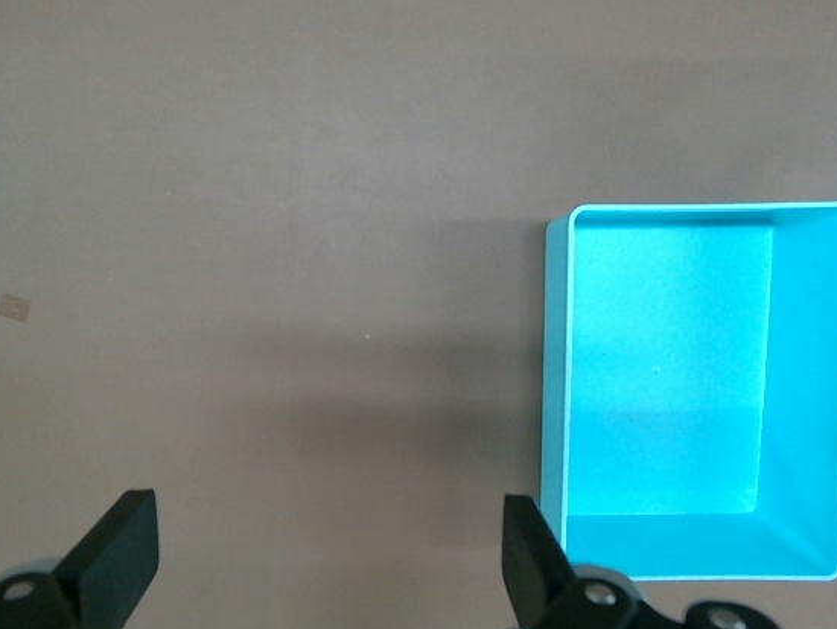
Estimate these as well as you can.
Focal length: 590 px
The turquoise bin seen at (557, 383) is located 15.3 inches from the end effector's fingertips.
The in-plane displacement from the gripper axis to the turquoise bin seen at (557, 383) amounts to 6.8 inches to the right and 2.3 inches down.
